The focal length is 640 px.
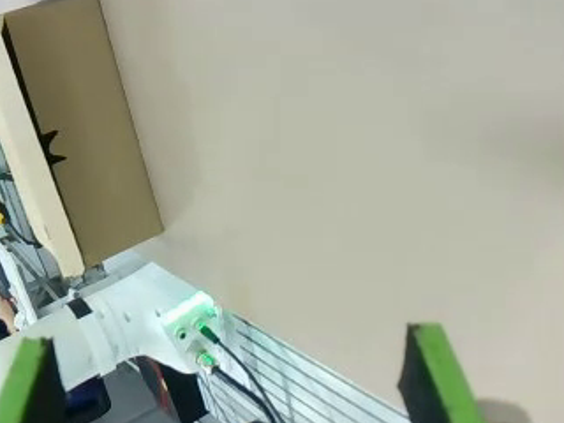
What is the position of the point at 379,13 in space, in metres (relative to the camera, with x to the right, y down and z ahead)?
(0.047, -0.090, 0.281)

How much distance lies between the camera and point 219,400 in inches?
43.06

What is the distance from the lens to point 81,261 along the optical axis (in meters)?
0.566

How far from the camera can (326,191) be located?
0.371 metres

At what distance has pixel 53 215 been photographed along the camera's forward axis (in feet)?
1.796

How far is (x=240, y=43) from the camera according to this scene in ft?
1.238

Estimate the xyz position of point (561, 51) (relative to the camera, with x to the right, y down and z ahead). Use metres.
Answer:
(0.106, -0.057, 0.218)

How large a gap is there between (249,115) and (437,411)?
308 mm

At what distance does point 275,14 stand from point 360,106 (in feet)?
0.239

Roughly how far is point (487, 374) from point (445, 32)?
17.9 centimetres

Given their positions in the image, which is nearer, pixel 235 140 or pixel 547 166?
pixel 547 166

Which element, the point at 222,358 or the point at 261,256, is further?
the point at 222,358

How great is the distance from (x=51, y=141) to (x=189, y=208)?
0.444 feet

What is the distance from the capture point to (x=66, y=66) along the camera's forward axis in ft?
1.699

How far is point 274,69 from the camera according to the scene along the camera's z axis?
0.362 meters

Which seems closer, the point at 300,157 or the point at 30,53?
the point at 300,157

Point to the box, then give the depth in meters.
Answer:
[74, 122], 0.535 meters

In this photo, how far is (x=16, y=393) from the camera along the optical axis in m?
0.108
